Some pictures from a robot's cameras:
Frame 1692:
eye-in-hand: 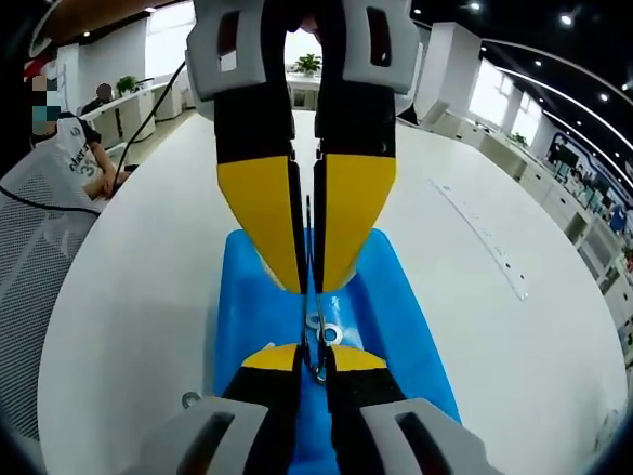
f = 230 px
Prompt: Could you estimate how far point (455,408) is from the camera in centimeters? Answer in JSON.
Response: {"estimate_cm": 8.0}

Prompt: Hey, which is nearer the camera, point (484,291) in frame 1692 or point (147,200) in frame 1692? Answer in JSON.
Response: {"estimate": "point (484,291) in frame 1692"}

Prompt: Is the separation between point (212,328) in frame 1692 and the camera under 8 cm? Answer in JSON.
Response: {"estimate": false}

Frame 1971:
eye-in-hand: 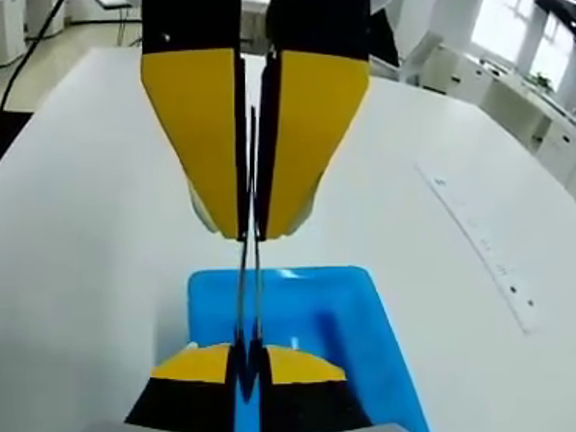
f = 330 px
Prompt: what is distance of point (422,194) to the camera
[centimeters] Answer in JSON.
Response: {"estimate_cm": 42.8}

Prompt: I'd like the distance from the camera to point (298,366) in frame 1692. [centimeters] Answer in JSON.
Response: {"estimate_cm": 8.3}

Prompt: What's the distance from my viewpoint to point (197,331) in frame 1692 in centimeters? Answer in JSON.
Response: {"estimate_cm": 14.9}

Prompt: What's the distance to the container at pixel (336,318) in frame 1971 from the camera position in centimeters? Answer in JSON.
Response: {"estimate_cm": 24.2}

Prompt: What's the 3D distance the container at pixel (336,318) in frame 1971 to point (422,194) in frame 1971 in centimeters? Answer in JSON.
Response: {"estimate_cm": 26.0}

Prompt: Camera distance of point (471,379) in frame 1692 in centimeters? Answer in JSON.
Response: {"estimate_cm": 13.8}

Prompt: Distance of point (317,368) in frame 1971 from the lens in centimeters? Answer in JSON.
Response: {"estimate_cm": 9.2}

